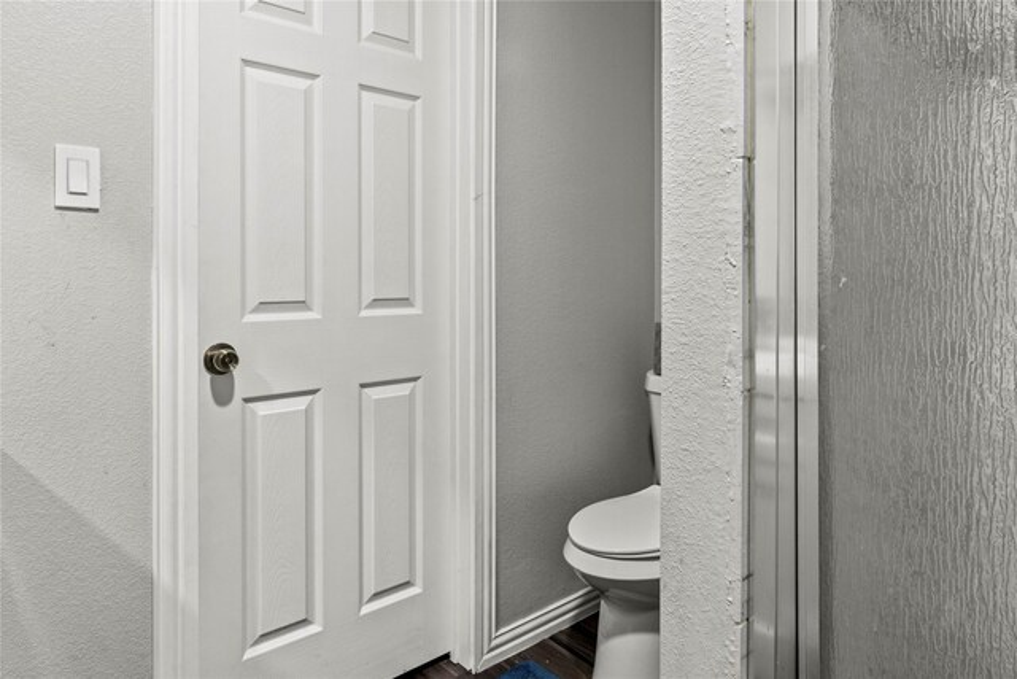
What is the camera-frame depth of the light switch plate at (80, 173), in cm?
116.9
